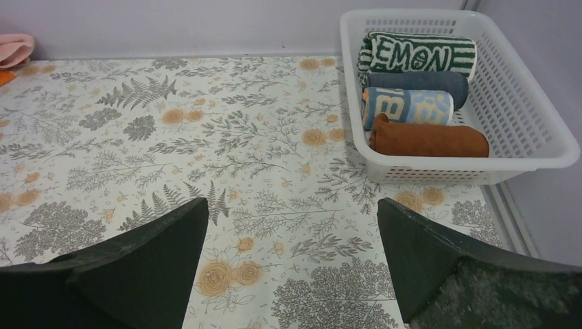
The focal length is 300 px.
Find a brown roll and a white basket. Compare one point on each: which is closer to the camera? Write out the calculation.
Brown roll: at (407, 140), depth ≈ 38.6 cm
White basket: at (508, 110), depth ≈ 43.7 cm
Comparison: 38.6 < 43.7
Answer: brown roll
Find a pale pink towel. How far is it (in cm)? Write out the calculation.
Location: (17, 44)
Edge pixels: (17, 34), (17, 64)
Span in pixels = 64 - 34 = 30 px
Actual span ≈ 6.3 cm
Distance from the camera = focal length * actual span / span in pixels = 300 * 6.3 / 30 = 63.0 cm
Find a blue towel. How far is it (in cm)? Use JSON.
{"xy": [411, 106], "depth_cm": 43.9}
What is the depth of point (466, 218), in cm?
40.6
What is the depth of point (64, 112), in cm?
56.3
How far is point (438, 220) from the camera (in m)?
0.407
